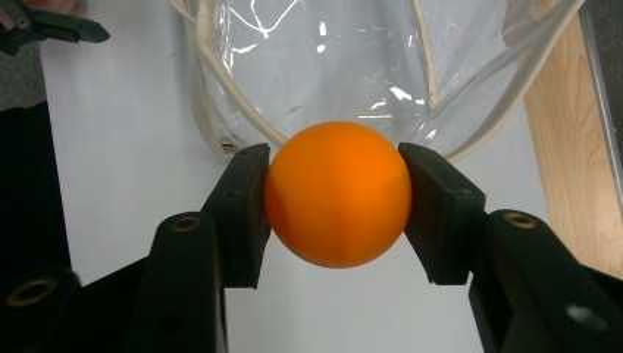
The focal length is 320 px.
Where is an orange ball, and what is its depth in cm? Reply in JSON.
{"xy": [338, 181], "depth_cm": 8.5}
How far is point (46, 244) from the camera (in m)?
0.420
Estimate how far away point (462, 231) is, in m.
0.077
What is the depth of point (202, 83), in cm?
31.6
